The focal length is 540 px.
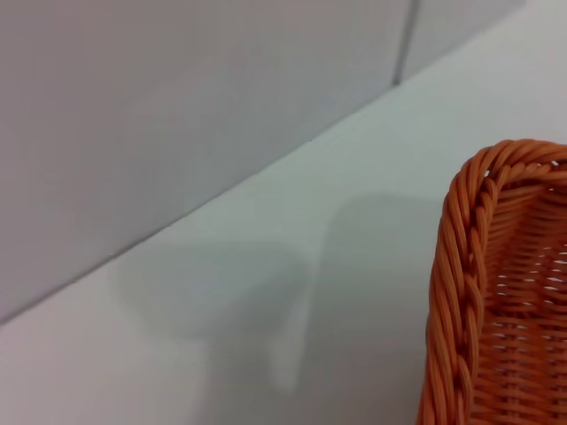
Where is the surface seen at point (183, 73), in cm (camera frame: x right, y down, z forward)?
(-4.8, -7.2, 27.7)

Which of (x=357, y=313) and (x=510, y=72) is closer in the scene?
(x=357, y=313)

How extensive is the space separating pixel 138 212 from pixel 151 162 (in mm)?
44

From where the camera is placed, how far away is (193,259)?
1.171 feet

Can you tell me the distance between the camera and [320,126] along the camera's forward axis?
0.401m

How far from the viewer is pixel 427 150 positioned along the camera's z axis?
399 mm

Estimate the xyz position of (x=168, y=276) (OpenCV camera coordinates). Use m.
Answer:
(-0.071, 0.040, 0.352)

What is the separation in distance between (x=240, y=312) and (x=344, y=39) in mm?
186

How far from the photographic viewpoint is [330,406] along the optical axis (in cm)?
30.9

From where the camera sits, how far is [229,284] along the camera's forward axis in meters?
0.348

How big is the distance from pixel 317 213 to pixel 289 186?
0.099 feet

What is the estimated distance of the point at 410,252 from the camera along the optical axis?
1.179 ft

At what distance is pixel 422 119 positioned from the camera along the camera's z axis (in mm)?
413

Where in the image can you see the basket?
(461, 292)

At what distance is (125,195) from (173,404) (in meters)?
0.125

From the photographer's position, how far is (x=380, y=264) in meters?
0.356

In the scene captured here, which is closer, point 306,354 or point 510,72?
point 306,354

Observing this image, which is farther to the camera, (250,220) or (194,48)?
(250,220)
